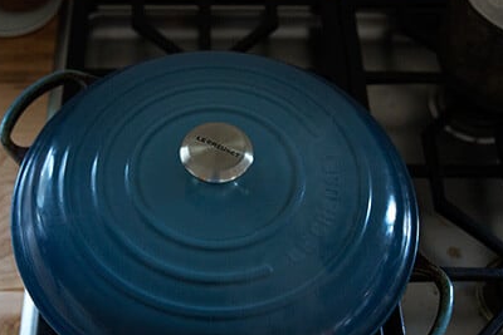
**Question:** Distance of the blue cast iron pot located at (214, 225) from the lens? Round it.
**Answer:** 31 in or so.

**Question:** From where this photo was taken, how far away is the stainless steel lid knob located at (216, 152)? Round it.
**Answer:** Estimated at 32 in.

**Question:** What depth does the camera see the point at (380, 173) at? Round it.
**Answer:** Estimated at 33 in.

**Question:** Camera distance of the point at (395, 200)? Round it.
**Answer:** The depth is 33 in.

